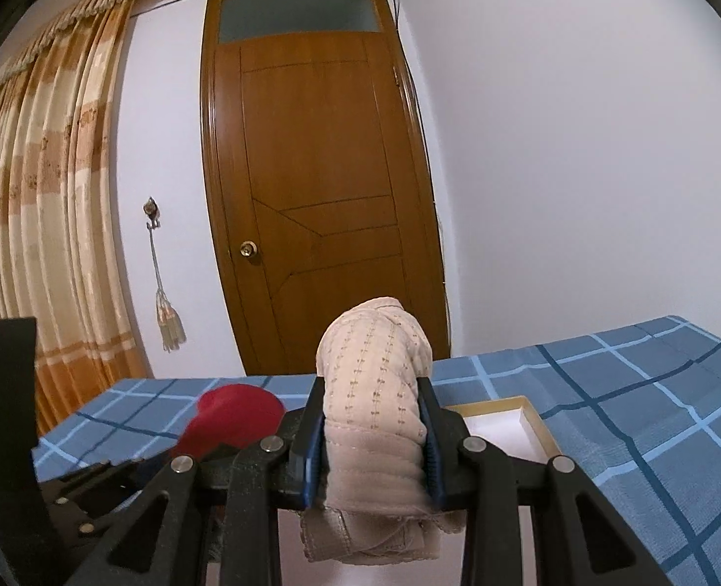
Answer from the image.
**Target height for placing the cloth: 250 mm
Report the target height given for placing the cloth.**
The target height given is 250 mm.

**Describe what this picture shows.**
A black gripper holds a rolled beige cloth above a bed-like surface with blue checked fabric, with a wooden door, a white wall and a curtain behind it.

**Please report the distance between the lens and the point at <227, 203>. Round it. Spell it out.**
One hundred two centimetres

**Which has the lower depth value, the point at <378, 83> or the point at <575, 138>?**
The point at <575, 138>

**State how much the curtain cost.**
Can't tell from the photo.

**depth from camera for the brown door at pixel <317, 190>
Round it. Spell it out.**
One hundred nine centimetres

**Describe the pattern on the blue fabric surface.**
It has a plaid pattern of crossing light blue and dark blue lines.

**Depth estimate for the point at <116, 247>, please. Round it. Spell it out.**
Ninety centimetres

